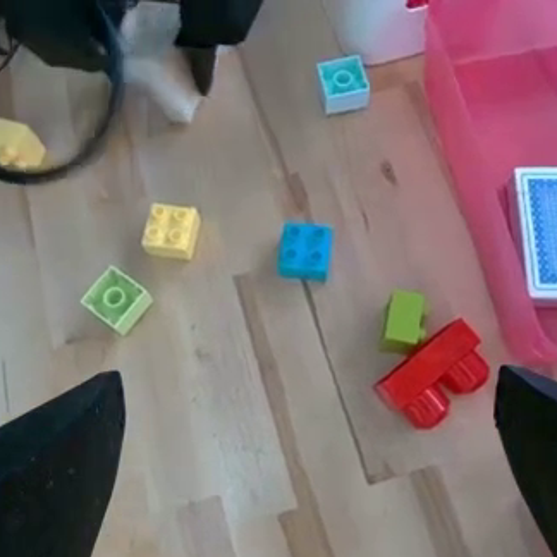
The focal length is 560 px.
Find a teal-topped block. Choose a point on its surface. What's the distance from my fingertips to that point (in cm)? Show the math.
Where the fingertips would meet: at (325, 399), depth: about 10.9 cm
Teal-topped block: at (344, 79), depth: about 40.4 cm
Forward = object depth - fingertip depth = 40.4 - 10.9 = 29.5 cm
Right of the fingertips: about 4.3 cm
Down from the fingertips: about -18.1 cm
Total distance = sqrt(forward^2 + right^2 + down^2) = sqrt(29.5^2 + 4.3^2 + (-18.1)^2) = 34.9 cm
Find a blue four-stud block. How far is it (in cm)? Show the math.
Location: (305, 238)
Edge pixels: (302, 277), (308, 225)
Span in pixels = sqrt((308 - 302)^2 + (277 - 225)^2) = 52 px
Actual span: about 3.5 cm
Distance from the camera = focal length * actual span / span in pixels = 560 * 3.5 / 52 = 37.7 cm
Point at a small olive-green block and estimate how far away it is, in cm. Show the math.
Location: (114, 299)
Edge pixels: (94, 282), (139, 317)
Span in pixels = sqrt((139 - 94)^2 + (317 - 282)^2) = 57 px
Actual span: about 3.8 cm
Distance from the camera = focal length * actual span / span in pixels = 560 * 3.8 / 57 = 37.3 cm
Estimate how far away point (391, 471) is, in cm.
33.6
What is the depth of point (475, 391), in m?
0.33
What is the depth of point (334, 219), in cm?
39.1
